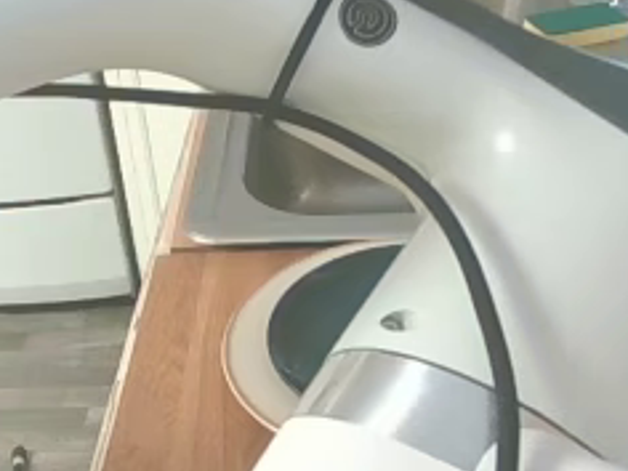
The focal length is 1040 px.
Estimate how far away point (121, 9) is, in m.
0.27
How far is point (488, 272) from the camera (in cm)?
23.4
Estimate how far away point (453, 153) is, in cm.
26.9
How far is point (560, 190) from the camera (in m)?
0.24
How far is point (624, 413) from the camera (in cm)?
21.4
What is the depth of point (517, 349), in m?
0.22
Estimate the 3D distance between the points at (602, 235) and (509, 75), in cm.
4.9
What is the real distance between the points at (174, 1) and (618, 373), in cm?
13.9
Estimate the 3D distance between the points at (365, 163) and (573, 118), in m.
0.06
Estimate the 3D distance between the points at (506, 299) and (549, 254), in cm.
1.5
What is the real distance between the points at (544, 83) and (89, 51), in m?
0.12
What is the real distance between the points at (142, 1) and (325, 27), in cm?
4.7
